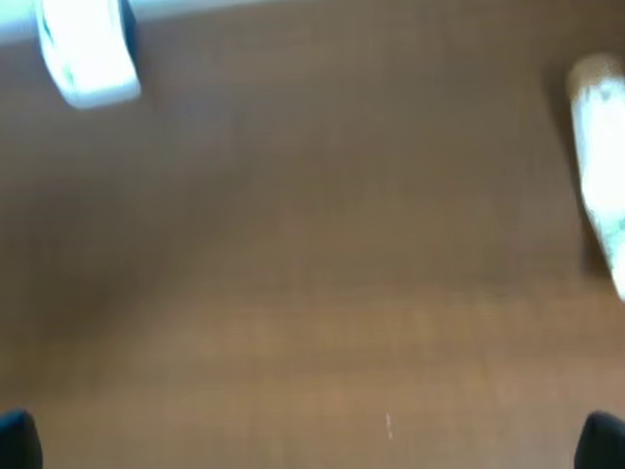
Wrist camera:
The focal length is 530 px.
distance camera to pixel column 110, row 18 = 56 centimetres
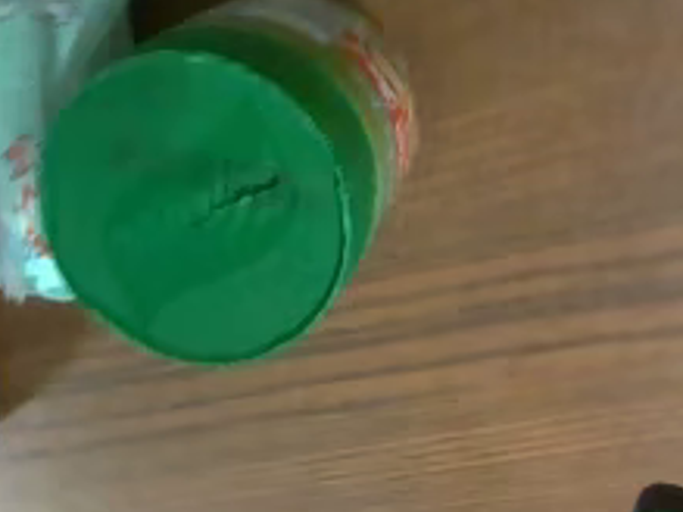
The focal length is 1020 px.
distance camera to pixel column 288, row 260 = 20 centimetres
